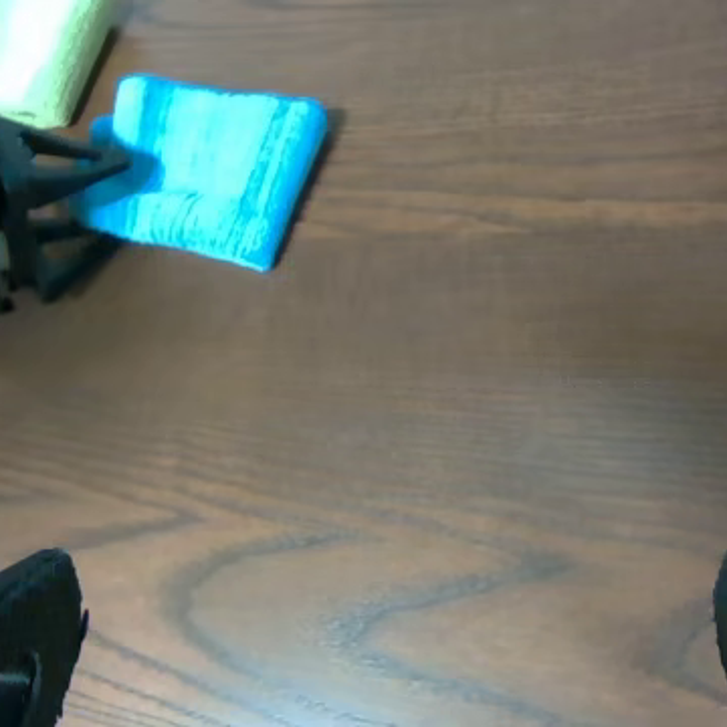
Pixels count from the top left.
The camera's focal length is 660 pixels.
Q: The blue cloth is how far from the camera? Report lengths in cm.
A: Maybe 42.4 centimetres.
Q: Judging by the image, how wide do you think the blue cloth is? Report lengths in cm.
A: Somewhere near 10.9 centimetres.
